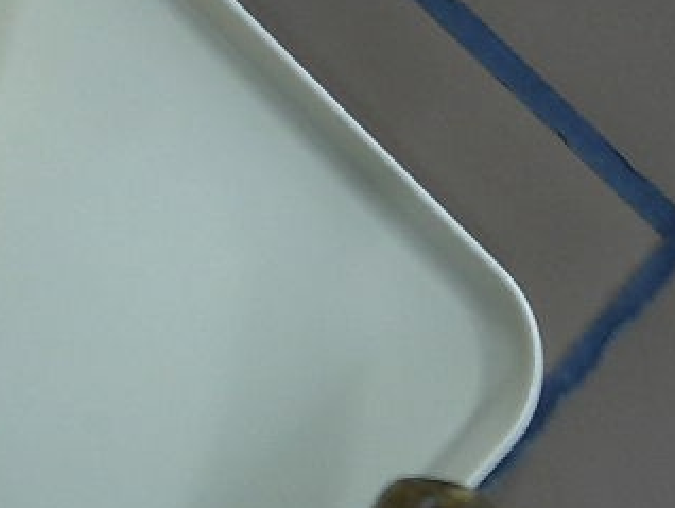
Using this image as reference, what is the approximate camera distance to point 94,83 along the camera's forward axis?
291 mm

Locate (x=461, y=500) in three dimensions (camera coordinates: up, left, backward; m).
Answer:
(-0.039, -0.020, -0.154)

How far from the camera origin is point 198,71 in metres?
0.29

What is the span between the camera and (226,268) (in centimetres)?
28.8

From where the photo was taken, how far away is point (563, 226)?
0.970 feet

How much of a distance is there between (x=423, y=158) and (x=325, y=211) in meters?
0.03

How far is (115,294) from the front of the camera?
0.29 m

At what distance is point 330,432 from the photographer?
11.21 inches

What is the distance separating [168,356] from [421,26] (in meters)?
0.12

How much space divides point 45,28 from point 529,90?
0.14 metres

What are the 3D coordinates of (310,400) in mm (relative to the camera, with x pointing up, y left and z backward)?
(-42, 8, -285)

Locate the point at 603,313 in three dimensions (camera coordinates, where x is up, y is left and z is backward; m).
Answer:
(-0.018, -0.080, -0.294)

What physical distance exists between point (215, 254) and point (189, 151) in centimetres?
3.1

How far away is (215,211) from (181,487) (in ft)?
0.26

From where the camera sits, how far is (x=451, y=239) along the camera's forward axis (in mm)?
287

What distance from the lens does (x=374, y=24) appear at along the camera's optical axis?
0.30m

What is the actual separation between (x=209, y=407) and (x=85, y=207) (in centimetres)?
6.7

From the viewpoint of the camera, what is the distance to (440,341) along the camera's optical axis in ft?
0.95
